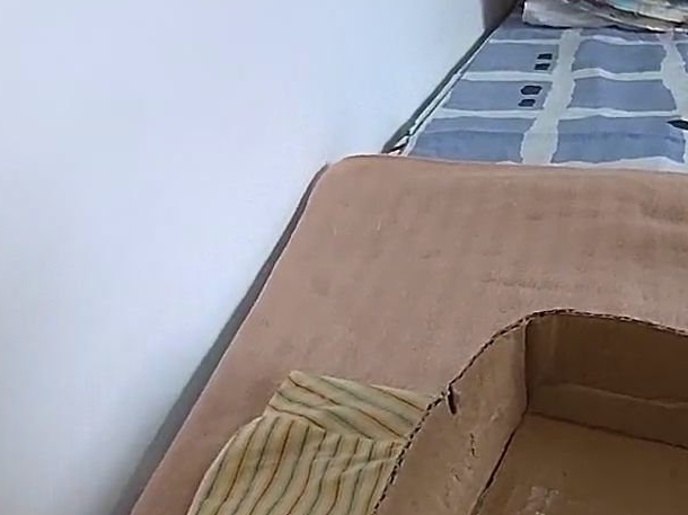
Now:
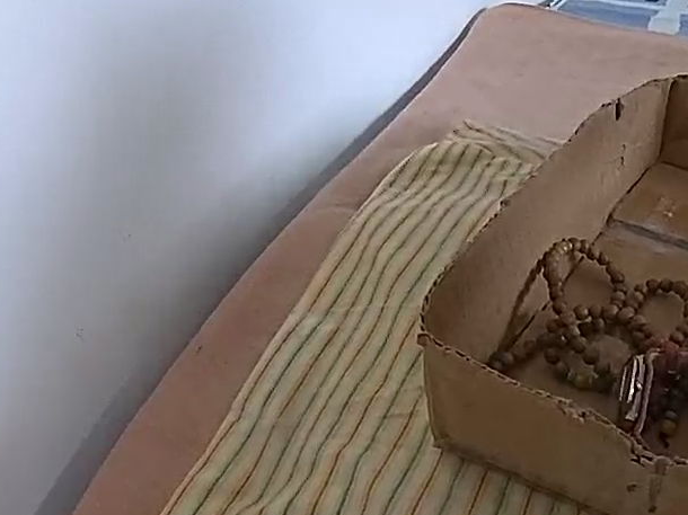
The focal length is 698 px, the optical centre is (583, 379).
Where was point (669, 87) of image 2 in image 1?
[524, 333]
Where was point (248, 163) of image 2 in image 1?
[40, 504]
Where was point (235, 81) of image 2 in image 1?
out of view
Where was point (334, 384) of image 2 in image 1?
out of view
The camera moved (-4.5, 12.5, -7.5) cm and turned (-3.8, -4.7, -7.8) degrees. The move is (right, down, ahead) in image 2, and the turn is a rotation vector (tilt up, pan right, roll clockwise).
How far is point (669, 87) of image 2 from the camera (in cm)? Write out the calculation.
Same point in image 1: (524, 333)
Lens distortion: too large to triangulate
Depth ≈ 37.3 cm
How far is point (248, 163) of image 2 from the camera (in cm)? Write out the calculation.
Same point in image 1: (40, 504)
Lens distortion: too large to triangulate
Depth ≈ 33.5 cm
